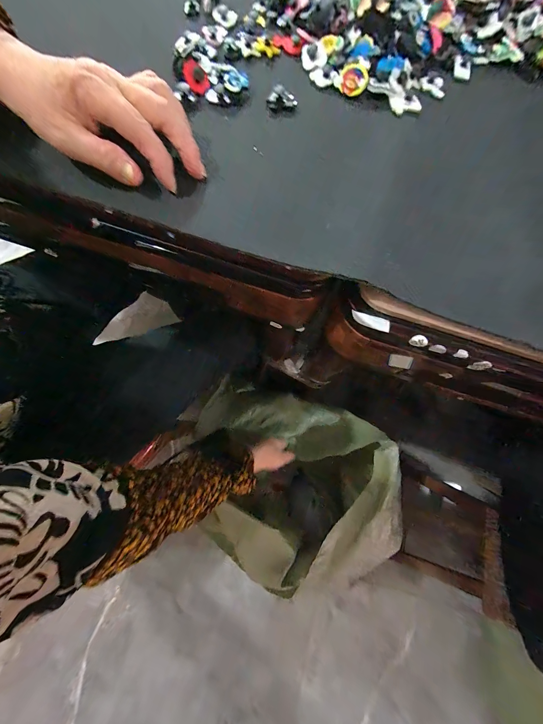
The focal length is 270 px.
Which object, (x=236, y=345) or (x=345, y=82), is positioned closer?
(x=345, y=82)

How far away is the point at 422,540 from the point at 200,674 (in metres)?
0.748

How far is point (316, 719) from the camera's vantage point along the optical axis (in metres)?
0.807

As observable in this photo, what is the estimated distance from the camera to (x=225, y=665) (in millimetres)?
759

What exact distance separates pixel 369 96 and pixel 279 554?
67.2 cm

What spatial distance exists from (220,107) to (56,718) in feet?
4.478

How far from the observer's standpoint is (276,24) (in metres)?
0.300

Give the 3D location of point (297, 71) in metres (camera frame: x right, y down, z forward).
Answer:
(0.027, -0.308, 0.283)

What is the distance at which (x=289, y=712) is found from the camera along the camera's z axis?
737mm

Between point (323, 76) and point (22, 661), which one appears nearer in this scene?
point (323, 76)

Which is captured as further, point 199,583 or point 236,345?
point 199,583

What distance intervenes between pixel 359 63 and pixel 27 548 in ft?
1.579

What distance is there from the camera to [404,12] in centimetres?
27.7

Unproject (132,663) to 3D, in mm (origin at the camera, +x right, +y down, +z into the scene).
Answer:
(-376, 815, 722)

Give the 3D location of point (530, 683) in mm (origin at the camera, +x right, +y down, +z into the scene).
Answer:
(673, 833, 693)

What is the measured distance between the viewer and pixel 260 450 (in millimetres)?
487

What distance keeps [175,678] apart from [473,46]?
4.478 ft

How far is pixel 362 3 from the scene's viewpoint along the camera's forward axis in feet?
0.914

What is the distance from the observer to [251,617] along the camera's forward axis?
77.0cm

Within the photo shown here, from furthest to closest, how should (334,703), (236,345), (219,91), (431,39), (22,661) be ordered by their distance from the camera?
1. (334,703)
2. (22,661)
3. (236,345)
4. (431,39)
5. (219,91)

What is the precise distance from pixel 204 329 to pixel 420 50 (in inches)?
18.04

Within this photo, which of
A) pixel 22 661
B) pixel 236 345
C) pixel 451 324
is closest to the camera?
pixel 451 324

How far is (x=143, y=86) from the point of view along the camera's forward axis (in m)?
0.202
